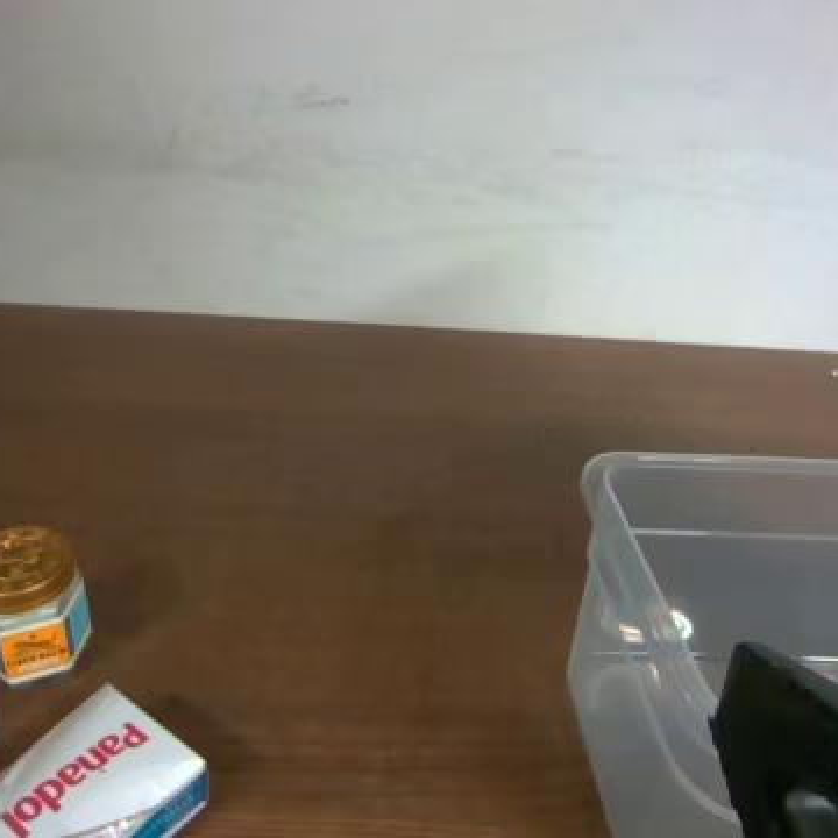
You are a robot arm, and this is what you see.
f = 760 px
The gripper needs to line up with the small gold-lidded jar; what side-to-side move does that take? 12.1 centimeters to the left
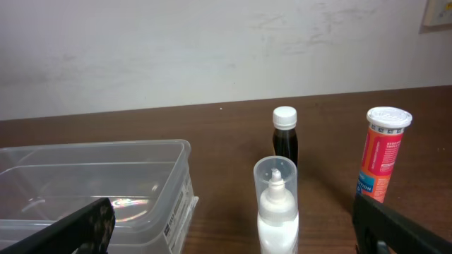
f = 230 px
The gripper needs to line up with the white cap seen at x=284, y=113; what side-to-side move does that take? 7.7 centimeters to the right
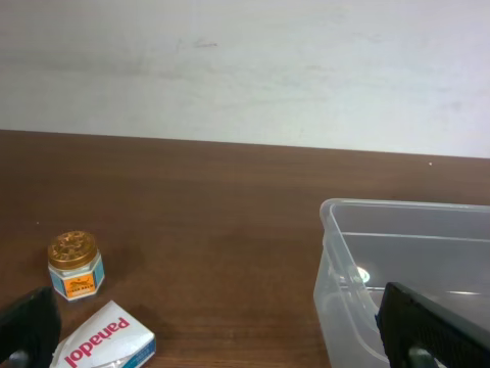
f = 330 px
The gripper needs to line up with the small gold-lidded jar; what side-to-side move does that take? 12.1 centimeters to the left
